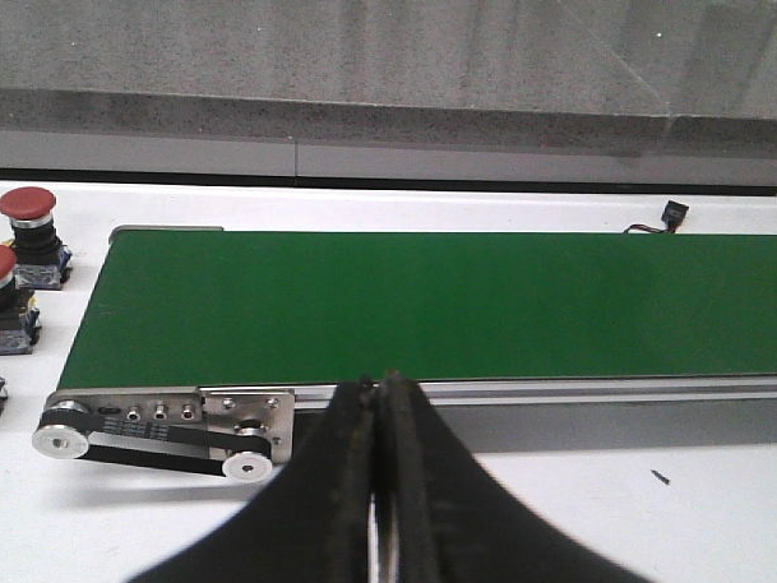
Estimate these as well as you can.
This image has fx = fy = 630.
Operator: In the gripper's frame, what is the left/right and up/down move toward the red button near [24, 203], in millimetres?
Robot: 251 millimetres to the left and 38 millimetres down
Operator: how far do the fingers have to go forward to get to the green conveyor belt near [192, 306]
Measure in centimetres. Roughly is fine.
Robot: About 28 centimetres
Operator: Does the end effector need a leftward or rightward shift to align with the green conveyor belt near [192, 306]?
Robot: Left
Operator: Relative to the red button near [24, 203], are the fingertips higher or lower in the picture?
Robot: Lower
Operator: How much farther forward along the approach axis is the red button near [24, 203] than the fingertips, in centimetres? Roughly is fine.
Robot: About 36 centimetres
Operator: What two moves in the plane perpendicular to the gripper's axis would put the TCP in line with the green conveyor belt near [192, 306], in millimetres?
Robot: 114 millimetres to the left and 85 millimetres down
